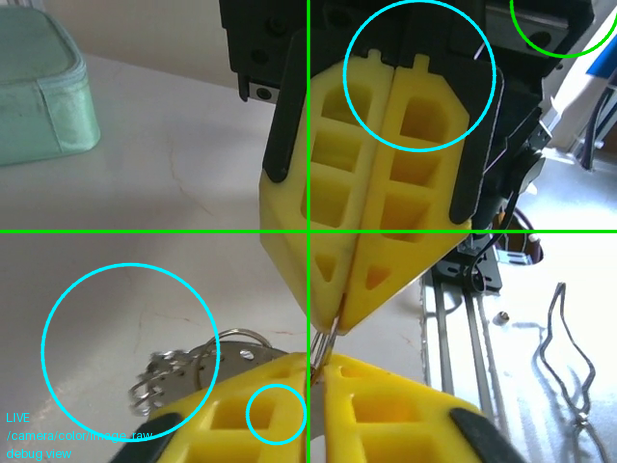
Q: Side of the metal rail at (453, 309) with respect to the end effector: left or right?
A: right
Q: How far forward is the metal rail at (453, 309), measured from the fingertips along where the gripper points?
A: 21.7 centimetres
